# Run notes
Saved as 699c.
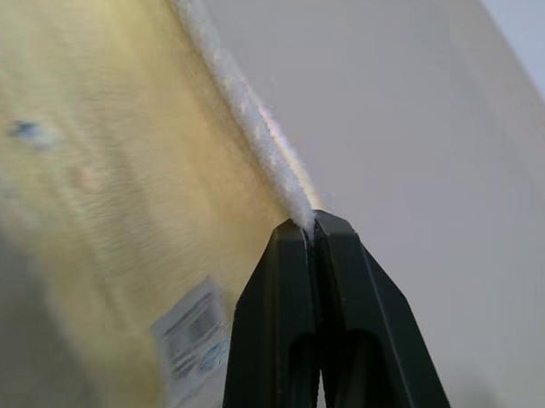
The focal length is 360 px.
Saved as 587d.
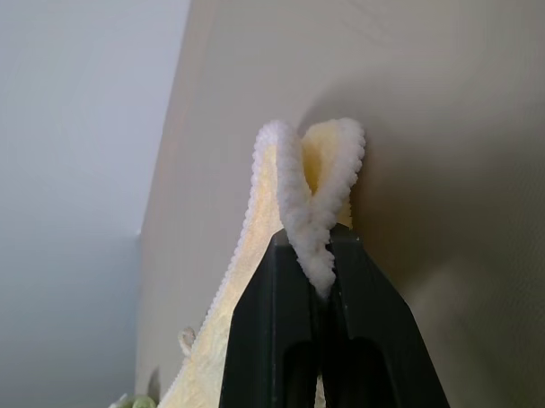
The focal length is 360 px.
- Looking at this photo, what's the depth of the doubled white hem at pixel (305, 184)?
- The doubled white hem at pixel (305, 184) sits about 0.090m away.
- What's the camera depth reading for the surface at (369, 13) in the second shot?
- Its depth is about 0.120m.
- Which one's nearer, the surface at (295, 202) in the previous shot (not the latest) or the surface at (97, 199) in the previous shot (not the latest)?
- It looks like the surface at (295, 202) in the previous shot (not the latest) is nearer.
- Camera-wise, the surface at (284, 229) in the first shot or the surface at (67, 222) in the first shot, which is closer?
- The nearer one is the surface at (284, 229) in the first shot.
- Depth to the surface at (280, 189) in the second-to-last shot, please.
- The surface at (280, 189) in the second-to-last shot sits about 0.094m away.
